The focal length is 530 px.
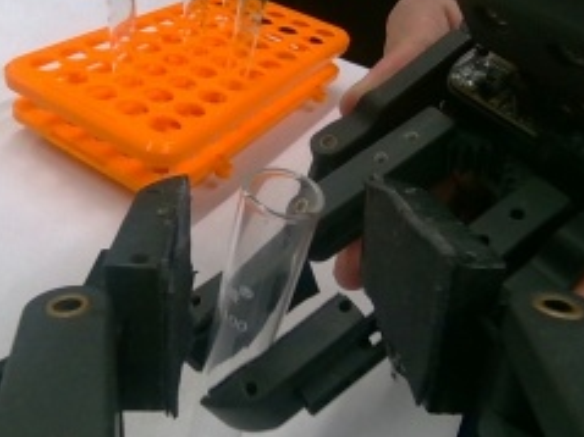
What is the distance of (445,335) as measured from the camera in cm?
7.9

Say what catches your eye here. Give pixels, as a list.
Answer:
- clear test tube (257, 286)

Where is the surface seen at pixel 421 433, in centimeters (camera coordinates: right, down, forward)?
(5.3, 8.9, 22.9)

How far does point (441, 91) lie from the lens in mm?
155

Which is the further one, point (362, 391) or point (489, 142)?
point (362, 391)

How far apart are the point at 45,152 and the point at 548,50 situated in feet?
0.92

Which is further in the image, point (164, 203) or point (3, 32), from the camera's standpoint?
point (3, 32)

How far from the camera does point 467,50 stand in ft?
0.50

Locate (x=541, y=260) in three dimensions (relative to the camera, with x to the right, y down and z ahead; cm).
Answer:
(5.3, 0.9, 12.1)

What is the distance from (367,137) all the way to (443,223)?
6.9 cm

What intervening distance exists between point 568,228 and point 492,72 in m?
0.05

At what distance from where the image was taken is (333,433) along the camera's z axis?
21.9 cm

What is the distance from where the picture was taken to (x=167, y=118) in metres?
0.28

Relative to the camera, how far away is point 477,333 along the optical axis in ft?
0.26

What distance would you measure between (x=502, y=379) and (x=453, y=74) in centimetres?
9.5

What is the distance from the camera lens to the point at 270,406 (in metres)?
0.12

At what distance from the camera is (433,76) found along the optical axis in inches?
5.94

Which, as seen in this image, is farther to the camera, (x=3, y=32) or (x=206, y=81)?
(x=3, y=32)
